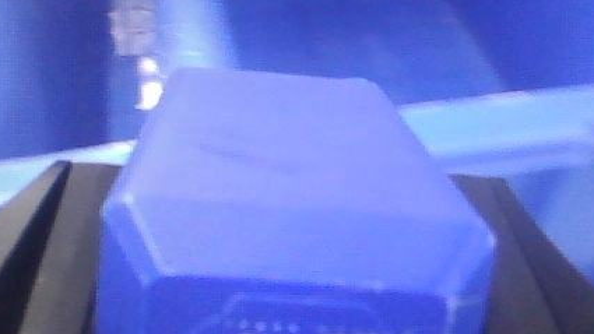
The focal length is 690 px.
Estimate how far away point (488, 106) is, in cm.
26.8
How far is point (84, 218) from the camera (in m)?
0.100
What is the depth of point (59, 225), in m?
0.098
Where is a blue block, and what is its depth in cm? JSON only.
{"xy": [295, 260], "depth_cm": 7.0}
